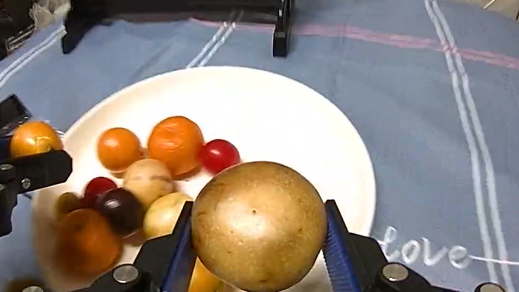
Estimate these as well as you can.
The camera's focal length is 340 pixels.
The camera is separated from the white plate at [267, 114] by 29 centimeters.
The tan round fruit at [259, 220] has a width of 4 centimeters.
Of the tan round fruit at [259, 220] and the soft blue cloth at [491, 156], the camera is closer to the tan round fruit.
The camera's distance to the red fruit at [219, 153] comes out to 24 centimeters.
